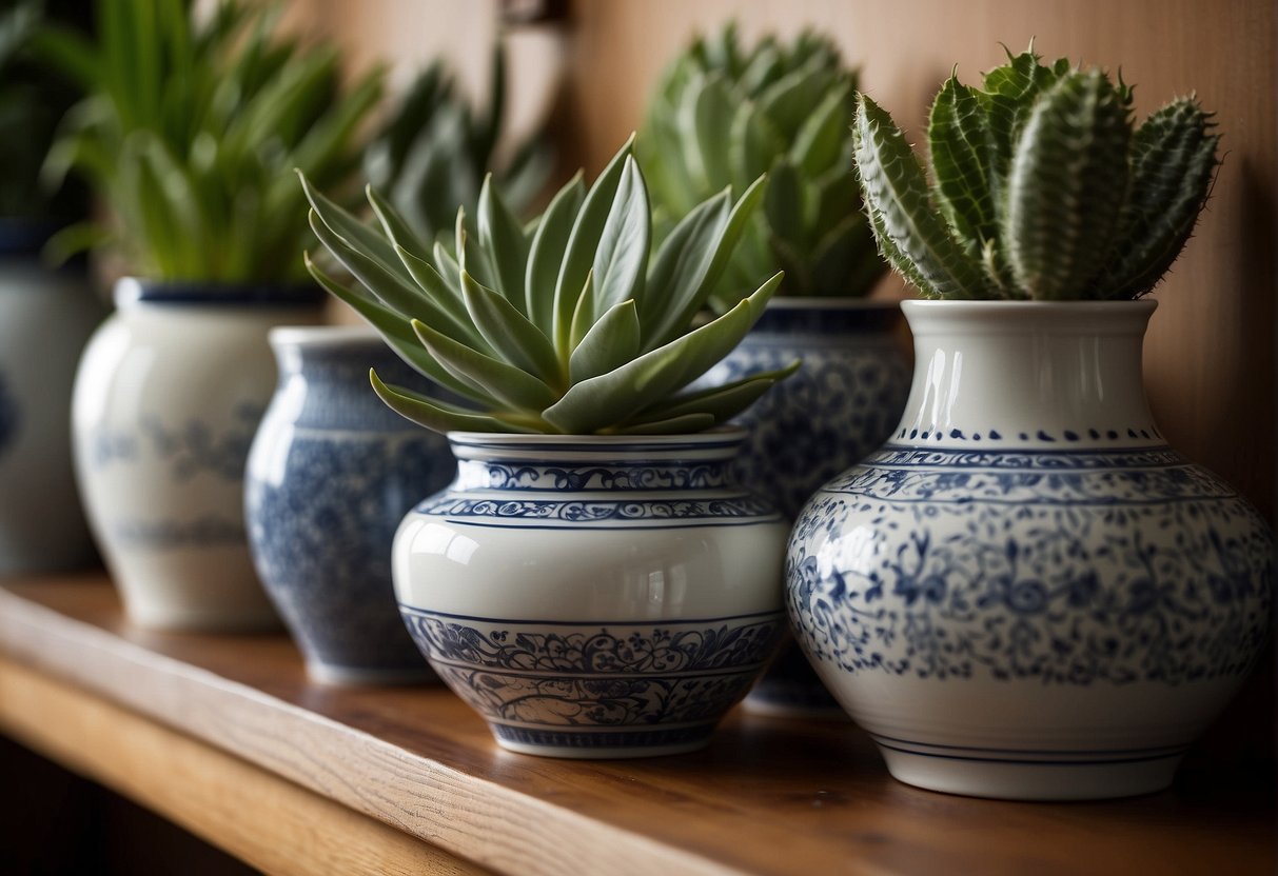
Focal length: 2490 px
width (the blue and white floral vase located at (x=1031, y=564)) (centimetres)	17.0
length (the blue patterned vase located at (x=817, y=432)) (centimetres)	16.8
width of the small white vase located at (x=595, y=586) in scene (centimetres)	14.4
